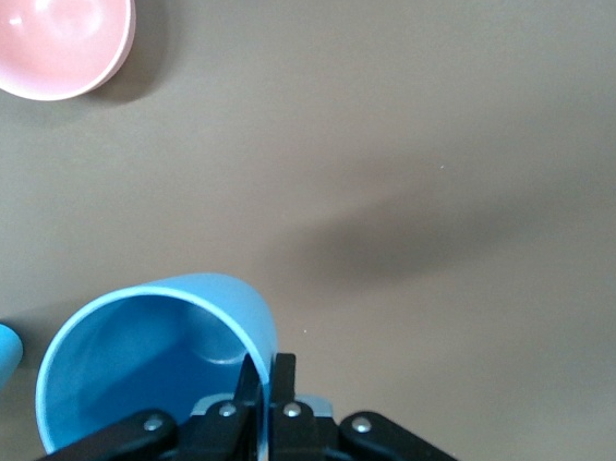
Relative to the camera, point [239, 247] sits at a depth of 0.40 m.
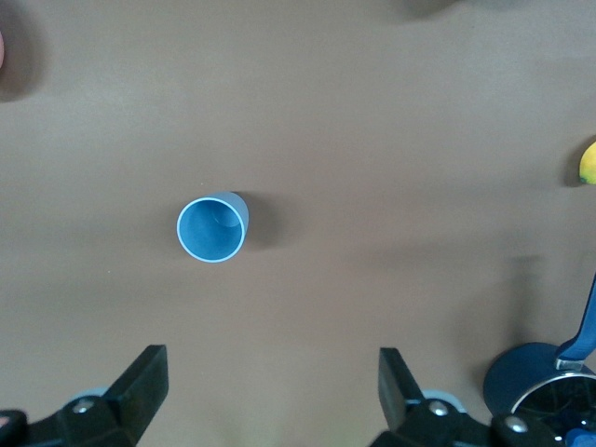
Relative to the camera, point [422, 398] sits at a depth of 0.11 m.
